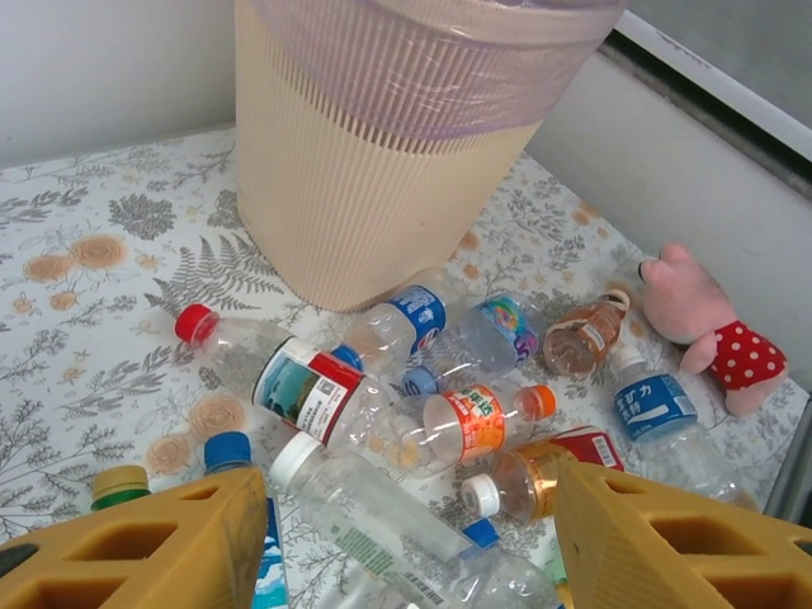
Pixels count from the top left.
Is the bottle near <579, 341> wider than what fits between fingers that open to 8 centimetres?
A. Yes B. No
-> B. No
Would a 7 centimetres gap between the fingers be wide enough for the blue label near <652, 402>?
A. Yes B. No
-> A. Yes
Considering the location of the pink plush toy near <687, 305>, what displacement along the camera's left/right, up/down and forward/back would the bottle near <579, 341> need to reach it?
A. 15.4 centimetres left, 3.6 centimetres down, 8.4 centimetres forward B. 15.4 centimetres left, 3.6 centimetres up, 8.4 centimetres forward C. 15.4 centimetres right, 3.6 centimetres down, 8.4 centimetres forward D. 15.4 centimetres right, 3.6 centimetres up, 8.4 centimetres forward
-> D. 15.4 centimetres right, 3.6 centimetres up, 8.4 centimetres forward
